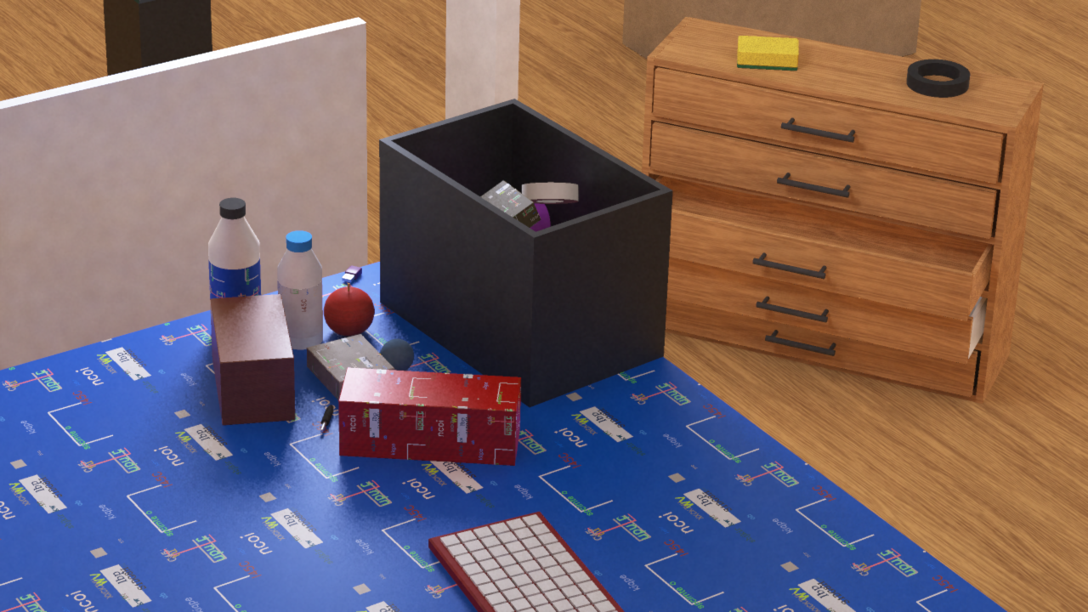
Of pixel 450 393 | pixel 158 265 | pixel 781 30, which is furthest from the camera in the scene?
pixel 781 30

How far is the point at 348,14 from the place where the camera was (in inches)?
251.38

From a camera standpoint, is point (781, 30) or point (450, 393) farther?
point (781, 30)

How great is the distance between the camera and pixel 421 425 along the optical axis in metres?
3.013

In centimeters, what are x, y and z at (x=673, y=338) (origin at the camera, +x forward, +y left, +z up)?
(511.2, -24.1, -6.1)

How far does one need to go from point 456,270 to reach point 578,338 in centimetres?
16.5

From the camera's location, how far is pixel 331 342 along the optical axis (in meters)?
3.204

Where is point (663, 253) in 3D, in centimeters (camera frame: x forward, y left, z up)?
(317.4, -13.8, 6.0)

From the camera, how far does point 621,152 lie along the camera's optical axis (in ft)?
18.996

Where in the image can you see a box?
(252, 359)

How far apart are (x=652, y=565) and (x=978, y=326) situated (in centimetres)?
211.0

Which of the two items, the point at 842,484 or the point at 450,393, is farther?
the point at 842,484

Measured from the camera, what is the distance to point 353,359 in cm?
317.1

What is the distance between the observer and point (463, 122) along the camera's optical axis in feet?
10.812

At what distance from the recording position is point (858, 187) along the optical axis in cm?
482.3

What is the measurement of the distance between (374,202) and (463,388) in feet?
8.387

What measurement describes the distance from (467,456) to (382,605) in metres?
0.282

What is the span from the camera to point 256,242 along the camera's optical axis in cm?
320.1
